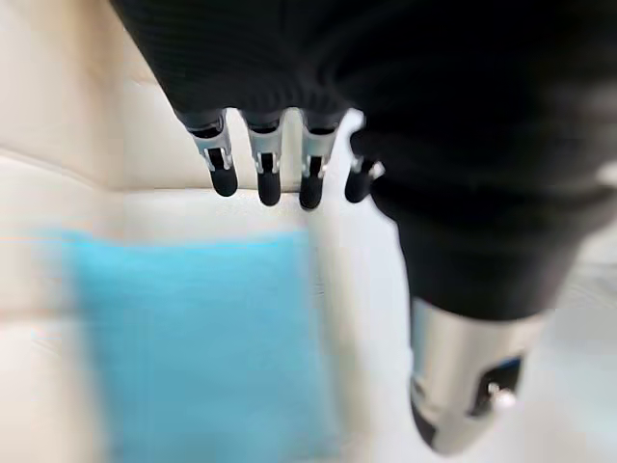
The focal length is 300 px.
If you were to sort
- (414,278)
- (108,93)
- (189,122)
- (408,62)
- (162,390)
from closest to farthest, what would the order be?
(408,62) < (414,278) < (189,122) < (162,390) < (108,93)

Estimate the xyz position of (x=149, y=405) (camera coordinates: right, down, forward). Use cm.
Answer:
(-18.6, 17.7, 34.2)

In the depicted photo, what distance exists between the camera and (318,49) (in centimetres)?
6.4

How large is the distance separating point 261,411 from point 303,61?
411mm

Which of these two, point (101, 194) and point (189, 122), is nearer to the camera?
point (189, 122)

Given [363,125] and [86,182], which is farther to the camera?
[86,182]

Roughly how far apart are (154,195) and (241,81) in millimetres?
471

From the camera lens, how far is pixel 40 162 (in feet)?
1.185

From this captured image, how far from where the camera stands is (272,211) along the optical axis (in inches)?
21.49

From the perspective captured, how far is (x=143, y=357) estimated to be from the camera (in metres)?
0.345

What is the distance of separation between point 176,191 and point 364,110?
496mm

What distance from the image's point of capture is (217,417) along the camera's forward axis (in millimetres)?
366

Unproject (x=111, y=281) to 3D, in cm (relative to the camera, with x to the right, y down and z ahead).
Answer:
(-23.2, 3.7, 34.5)

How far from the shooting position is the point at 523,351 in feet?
0.236

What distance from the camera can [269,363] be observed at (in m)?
0.400

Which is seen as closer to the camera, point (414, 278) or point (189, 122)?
point (414, 278)

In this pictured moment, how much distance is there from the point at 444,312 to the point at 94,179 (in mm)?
522

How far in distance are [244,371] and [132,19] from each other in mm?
382

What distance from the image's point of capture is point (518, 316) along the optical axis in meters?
0.067

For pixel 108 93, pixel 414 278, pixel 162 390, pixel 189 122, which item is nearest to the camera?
pixel 414 278

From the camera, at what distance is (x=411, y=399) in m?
0.099

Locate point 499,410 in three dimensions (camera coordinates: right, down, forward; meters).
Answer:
(0.047, 0.041, 0.077)

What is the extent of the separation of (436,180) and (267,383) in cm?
39.6
